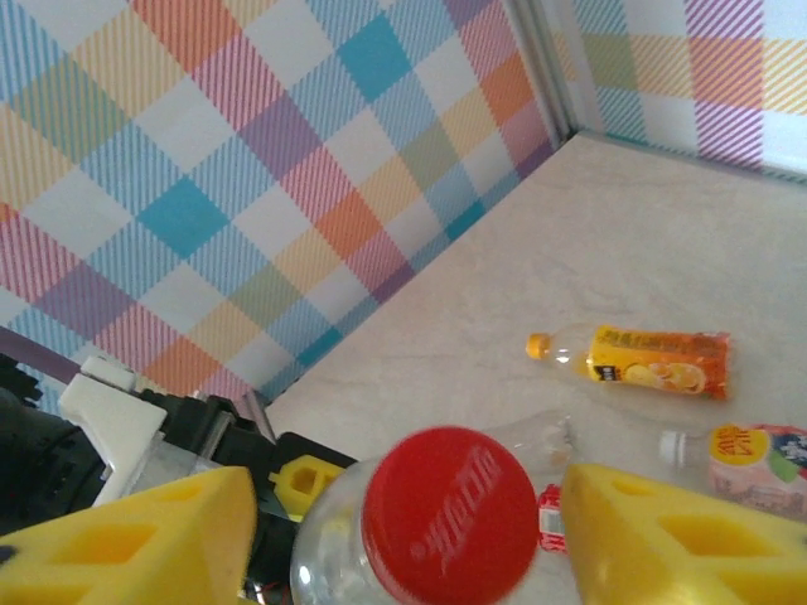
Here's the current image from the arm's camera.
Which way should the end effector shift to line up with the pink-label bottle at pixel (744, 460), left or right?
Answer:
Hmm, right.
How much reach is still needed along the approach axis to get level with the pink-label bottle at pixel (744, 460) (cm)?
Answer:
That'd be 22.4 cm.
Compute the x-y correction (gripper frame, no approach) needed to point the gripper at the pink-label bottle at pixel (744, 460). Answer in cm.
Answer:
Move the gripper 26.9 cm to the right and 20.7 cm down.
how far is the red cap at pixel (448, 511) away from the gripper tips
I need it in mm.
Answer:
I'd put it at 11 mm.
